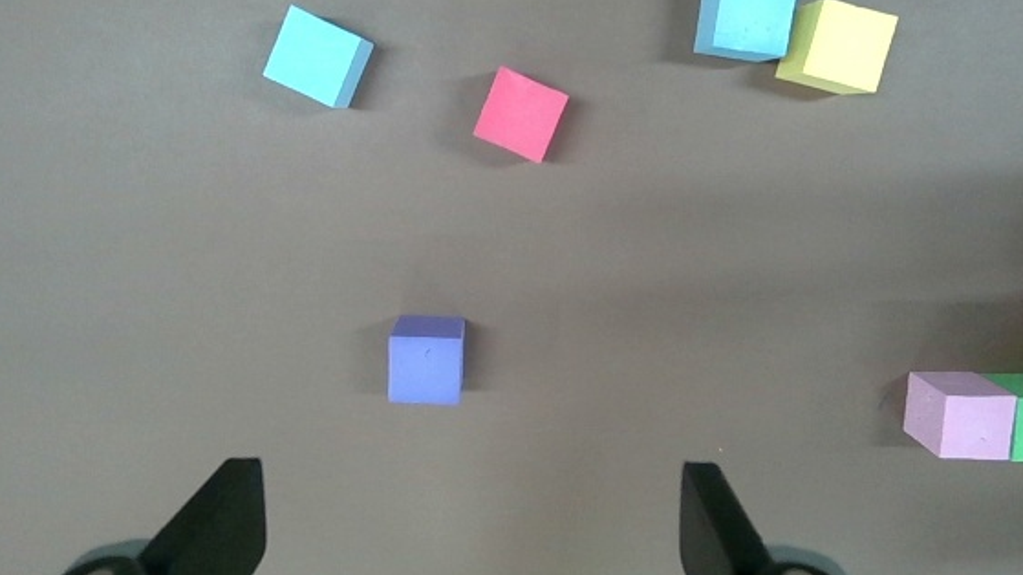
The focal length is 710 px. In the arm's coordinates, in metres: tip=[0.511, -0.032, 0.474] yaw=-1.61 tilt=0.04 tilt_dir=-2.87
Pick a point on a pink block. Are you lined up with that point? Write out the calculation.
Pink block: pixel (520, 112)
Where the gripper would land: (498, 236)
Offset right in the image ≈ 0.020 m
Offset up in the image ≈ 0.107 m
Image right, in the arm's axes = (cos(yaw), sin(yaw)) = (cos(-1.61), sin(-1.61)) = (-0.039, -0.999)
Image up, in the arm's axes = (-sin(yaw), cos(yaw)) = (0.999, -0.039)
Move = offset right × image right + offset up × image up = 0.020 × (-0.039, -0.999) + 0.107 × (0.999, -0.039) = (0.106, -0.024) m
Target = tip + move = (0.511, -0.032) + (0.106, -0.024) = (0.617, -0.056) m
Distance to move = √(0.106² + (-0.024)²) = 0.109 m
Lined up (within 0.02 m)? 0.109 ≥ 0.02, so no
